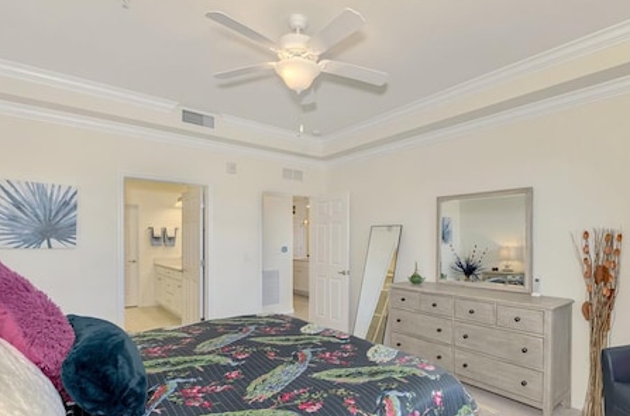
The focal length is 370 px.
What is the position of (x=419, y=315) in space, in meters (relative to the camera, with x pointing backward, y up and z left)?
(-3.56, -1.07, -1.04)

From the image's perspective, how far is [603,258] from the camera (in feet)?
8.81

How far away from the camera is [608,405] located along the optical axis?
221 cm

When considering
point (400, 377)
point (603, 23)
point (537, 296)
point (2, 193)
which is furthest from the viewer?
point (2, 193)

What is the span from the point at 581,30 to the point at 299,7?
1.94 metres

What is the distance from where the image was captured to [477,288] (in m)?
3.52

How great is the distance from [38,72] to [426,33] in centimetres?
329

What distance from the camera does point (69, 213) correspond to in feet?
12.9

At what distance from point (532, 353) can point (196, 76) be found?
365 cm

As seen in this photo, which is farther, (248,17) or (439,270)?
(439,270)

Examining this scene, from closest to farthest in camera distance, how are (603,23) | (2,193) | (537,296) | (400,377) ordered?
(400,377)
(603,23)
(537,296)
(2,193)

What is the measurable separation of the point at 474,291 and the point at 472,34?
7.20 feet

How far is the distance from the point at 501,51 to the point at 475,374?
263cm

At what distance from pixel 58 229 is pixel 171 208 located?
4231 mm

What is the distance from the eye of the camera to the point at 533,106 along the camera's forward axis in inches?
129

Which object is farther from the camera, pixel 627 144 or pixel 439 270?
pixel 439 270

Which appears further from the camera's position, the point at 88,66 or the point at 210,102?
the point at 210,102

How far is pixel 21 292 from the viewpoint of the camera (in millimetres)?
1521

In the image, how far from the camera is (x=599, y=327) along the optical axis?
2.62 meters

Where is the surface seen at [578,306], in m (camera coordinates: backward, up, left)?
(-2.86, -0.82, -2.18)

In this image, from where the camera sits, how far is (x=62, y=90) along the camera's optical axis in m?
3.72

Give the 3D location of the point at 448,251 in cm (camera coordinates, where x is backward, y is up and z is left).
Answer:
(-390, -48, -146)

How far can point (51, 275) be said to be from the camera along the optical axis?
151 inches
